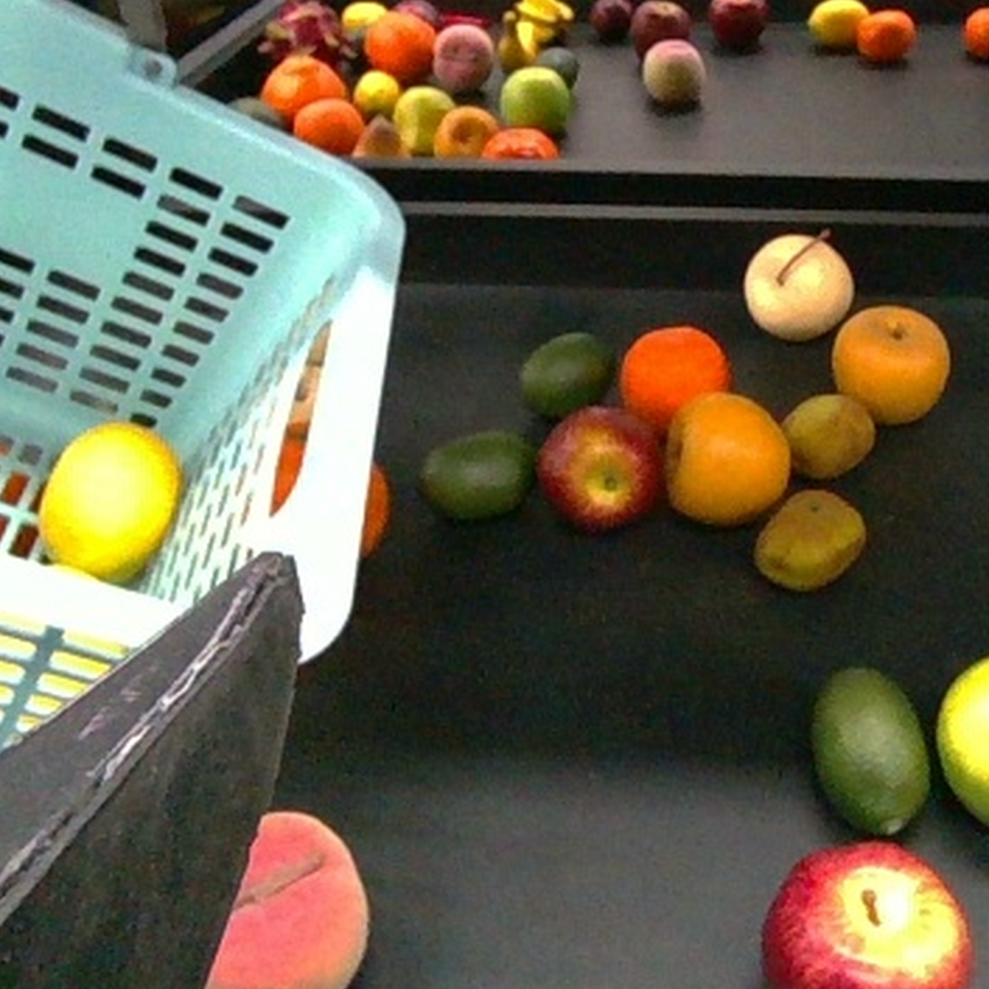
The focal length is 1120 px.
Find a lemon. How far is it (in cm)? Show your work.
Position in the image: (110, 494)
Endpoints: (48, 476), (174, 523)
Size in pixels = √((174 − 48)² + (523 − 476)²) = 134 px
Real size ≈ 5.9 cm
Depth = focal length × real size ÷ size in pixels = 1120 × 5.9 ÷ 134 = 49.3 cm
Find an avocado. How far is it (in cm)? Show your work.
Position in the image: (875, 752)
Endpoints: (813, 752), (928, 752)
Size in pixels = 928 − 813 = 115 px
Real size ≈ 5.4 cm
Depth = focal length × real size ÷ size in pixels = 1120 × 5.4 ÷ 115 = 52.6 cm
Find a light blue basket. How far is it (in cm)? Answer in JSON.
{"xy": [71, 278], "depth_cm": 53.7}
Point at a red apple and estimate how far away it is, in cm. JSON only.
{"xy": [869, 928], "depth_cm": 42.3}
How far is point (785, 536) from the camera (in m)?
0.665
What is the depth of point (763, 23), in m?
1.718
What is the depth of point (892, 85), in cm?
153.5
